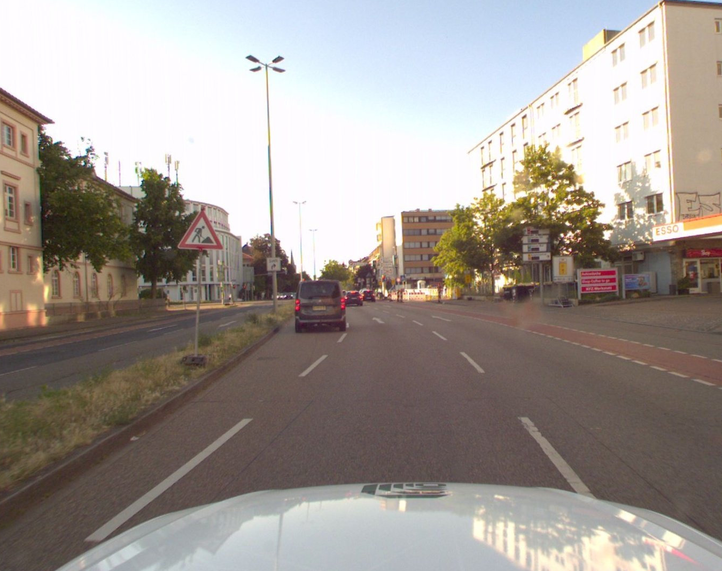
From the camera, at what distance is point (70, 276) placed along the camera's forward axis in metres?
46.1

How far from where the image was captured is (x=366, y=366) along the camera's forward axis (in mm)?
10016

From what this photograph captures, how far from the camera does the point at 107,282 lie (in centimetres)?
5400

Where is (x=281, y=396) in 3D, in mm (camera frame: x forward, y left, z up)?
(7526, 1100, -1567)

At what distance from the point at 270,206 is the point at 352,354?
19.3 m

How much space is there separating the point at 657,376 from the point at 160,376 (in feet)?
25.9

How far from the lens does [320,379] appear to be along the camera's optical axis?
8.88 m

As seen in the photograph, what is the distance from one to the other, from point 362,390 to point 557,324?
1350 centimetres

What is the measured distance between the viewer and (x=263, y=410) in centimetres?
670

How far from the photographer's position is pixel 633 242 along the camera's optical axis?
34.8 m

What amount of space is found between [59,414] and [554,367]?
752cm

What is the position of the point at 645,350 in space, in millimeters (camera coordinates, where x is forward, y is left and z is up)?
(10952, -6310, -1426)

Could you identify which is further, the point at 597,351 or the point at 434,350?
the point at 434,350

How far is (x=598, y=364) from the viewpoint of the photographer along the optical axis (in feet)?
30.7

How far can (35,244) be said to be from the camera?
3302cm

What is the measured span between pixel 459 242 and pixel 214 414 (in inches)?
1724

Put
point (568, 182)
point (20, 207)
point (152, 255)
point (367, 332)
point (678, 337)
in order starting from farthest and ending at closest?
point (152, 255), point (568, 182), point (20, 207), point (367, 332), point (678, 337)

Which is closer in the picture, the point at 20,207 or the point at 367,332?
the point at 367,332

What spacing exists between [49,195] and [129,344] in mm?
19168

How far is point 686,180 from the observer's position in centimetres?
3096

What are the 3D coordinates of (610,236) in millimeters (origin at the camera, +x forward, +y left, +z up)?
(37704, -18878, 3612)

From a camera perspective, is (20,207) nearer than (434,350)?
No

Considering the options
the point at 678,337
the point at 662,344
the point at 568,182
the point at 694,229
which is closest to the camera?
the point at 662,344
